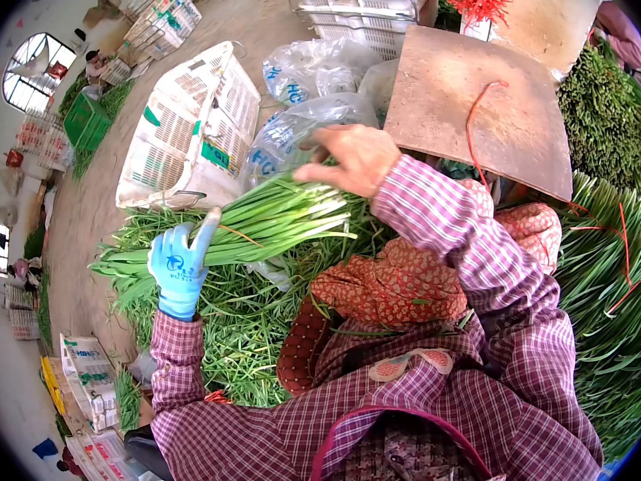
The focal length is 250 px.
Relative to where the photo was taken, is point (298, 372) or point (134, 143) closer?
point (298, 372)

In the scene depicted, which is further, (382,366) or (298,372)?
(298,372)

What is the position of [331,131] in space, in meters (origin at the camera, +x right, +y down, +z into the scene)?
(0.012, -0.118, 0.250)

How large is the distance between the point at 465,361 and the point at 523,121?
1.562 feet

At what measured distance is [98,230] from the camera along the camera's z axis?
1391mm

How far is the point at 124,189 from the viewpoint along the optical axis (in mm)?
718

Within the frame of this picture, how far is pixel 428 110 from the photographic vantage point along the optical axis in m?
0.394

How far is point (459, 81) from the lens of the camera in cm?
38.4

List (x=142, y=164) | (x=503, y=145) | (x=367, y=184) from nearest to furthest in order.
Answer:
(x=367, y=184)
(x=503, y=145)
(x=142, y=164)

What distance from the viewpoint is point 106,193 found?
4.357ft

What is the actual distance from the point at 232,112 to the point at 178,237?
2.292 ft

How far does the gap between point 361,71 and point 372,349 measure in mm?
960

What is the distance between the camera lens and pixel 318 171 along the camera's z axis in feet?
0.851

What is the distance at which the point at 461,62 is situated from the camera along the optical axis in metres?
0.388

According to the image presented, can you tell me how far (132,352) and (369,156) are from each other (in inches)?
63.09

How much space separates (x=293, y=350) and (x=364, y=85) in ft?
2.488

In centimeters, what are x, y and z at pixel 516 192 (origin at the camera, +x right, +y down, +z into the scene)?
(67.9, -16.3, 63.9)

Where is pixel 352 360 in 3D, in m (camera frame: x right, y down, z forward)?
(0.053, 0.204, 0.378)

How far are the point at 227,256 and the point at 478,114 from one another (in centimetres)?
51.8

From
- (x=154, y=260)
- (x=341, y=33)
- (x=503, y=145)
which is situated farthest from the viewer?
(x=341, y=33)

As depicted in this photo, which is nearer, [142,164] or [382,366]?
[382,366]

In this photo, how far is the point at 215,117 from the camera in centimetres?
68.7

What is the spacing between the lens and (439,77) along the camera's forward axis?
1.303ft
